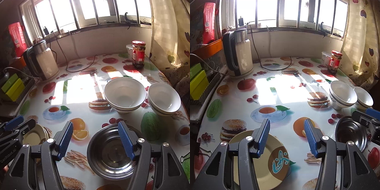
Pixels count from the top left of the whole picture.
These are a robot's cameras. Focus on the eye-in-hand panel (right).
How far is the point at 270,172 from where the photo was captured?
133mm

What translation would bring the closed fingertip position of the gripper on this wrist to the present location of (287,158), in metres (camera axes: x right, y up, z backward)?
(0.003, -0.090, -0.021)

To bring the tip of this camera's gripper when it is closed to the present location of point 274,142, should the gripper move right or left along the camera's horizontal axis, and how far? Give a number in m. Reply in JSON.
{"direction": "left", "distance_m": 0.025}

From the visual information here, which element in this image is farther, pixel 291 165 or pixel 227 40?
pixel 227 40

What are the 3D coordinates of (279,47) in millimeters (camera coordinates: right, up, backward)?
(-40, 338, -572)

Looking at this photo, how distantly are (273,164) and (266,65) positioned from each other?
496 mm

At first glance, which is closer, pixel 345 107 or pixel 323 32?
pixel 345 107

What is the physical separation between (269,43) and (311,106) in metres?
0.507

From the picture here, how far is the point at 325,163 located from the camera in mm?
43

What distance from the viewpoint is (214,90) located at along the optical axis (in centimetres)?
37.3

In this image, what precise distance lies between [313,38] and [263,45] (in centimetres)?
36.6

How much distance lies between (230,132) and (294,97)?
0.249m

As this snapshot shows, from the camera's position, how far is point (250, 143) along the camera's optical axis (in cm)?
7.1

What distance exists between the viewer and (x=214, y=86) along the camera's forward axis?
373 millimetres

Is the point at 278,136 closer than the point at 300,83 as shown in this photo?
Yes

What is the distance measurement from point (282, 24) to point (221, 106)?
61.9 cm

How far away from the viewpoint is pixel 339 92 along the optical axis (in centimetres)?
29.2

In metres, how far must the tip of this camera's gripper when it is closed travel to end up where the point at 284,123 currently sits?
0.127

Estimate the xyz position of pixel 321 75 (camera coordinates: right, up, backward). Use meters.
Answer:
(0.198, 0.111, -0.455)

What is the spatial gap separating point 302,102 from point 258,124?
6.40 inches

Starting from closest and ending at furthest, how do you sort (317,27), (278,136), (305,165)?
(305,165) < (278,136) < (317,27)

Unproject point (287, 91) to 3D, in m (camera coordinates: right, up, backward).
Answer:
(0.011, 0.015, -0.348)

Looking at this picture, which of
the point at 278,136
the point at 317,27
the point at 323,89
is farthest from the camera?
the point at 317,27

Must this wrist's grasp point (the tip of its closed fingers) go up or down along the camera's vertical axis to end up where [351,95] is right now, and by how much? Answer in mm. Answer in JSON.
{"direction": "up", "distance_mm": 39}

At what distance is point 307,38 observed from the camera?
54.3 centimetres

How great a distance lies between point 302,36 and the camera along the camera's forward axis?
20.96 inches

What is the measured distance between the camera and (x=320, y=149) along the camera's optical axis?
0.199ft
